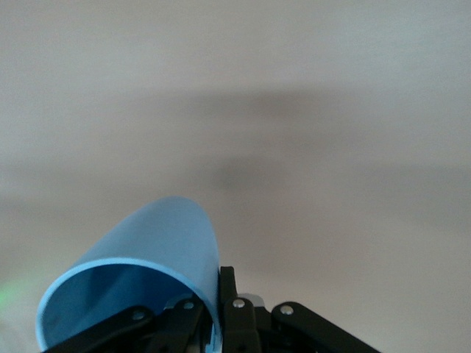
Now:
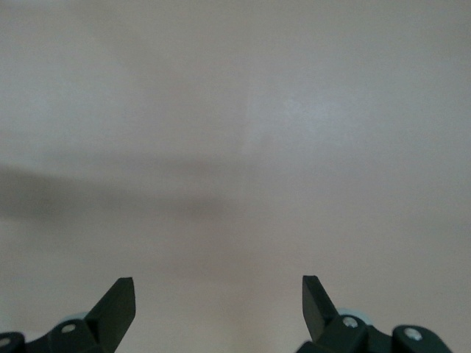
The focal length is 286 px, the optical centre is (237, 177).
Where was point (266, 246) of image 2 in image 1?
[314, 261]
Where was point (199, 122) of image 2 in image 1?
[196, 72]
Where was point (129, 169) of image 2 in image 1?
[119, 150]
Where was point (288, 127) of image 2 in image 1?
[349, 63]
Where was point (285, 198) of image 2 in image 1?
[346, 190]
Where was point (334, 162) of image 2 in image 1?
[447, 125]
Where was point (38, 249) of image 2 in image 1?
[52, 241]
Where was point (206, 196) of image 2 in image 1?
[220, 186]
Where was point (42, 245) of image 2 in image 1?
[54, 238]
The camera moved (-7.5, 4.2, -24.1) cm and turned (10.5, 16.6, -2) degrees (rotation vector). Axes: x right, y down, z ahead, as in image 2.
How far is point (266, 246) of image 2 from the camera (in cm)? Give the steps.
In image 1: (314, 261)
Lens distortion: small
Corrected for the turn = (314, 261) rotated by (-10.5, -16.6, 2) degrees = (228, 319)
Shift in y = 319 - 246 = 73 px
Pixels from centre = 319 - 177 = 142 px
Depth = (focal length · move down - pixels from centre · move ahead) / shift = (286 · 4.2 - 142 · (-24.1)) / 73 = (1201.2 - (-3422.2)) / 73 = 4623.4 / 73 = 63.3 cm
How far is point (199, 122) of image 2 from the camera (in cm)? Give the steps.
In image 1: (196, 72)
Lens distortion: small
Corrected for the turn = (196, 72) rotated by (-10.5, -16.6, 2) degrees = (113, 120)
Shift in x = 113 - 199 = -86 px
Pixels from centre = 113 - 237 = -124 px
Depth = (focal length · move right - pixels from centre · move ahead) / shift = (286 · (-7.5) - (-124) · (-24.1)) / (-86) = (-2145 - 2988.4) / (-86) = -5133.4 / (-86) = 59.7 cm
